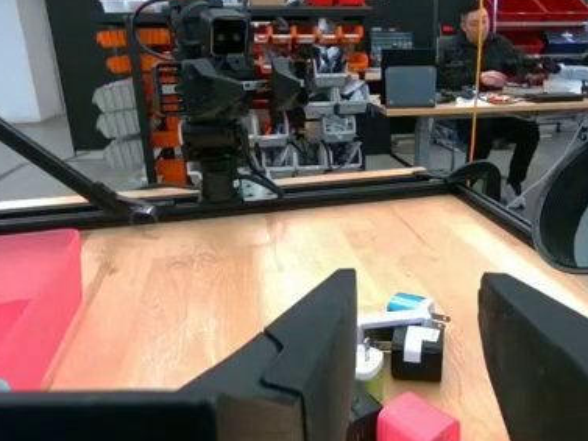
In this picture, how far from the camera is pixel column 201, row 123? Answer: around 70.3 centimeters
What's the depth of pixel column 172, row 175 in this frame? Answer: around 273.3 centimeters
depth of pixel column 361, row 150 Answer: around 241.2 centimeters
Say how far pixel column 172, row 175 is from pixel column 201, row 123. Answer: around 209.3 centimeters
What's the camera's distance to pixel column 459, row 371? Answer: around 37.3 centimeters
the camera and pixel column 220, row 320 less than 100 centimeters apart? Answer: yes
